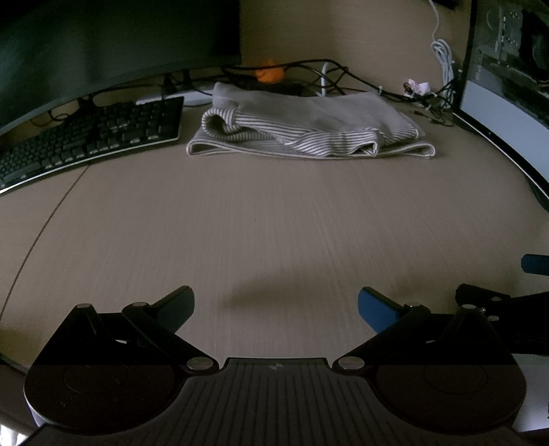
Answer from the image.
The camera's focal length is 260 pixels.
<question>Tell me how far it is between the black keyboard at x=89, y=137 and the curved monitor at x=102, y=44.</question>
<answer>17.7 centimetres</answer>
<question>Out of point x=196, y=237 and the grey striped garment at x=308, y=127, which one is the farther away?</question>
<answer>The grey striped garment at x=308, y=127</answer>
<question>Estimate how far from the lens the black keyboard at x=89, y=137 is.</question>
<answer>29.1 centimetres</answer>
<question>The curved monitor at x=102, y=44 farther than the wooden desk at x=274, y=223 by?</question>
<answer>6.4 centimetres</answer>
<question>Is point x=387, y=219 in excess of 50 centimetres from the lens? (yes/no)</question>
<answer>No</answer>
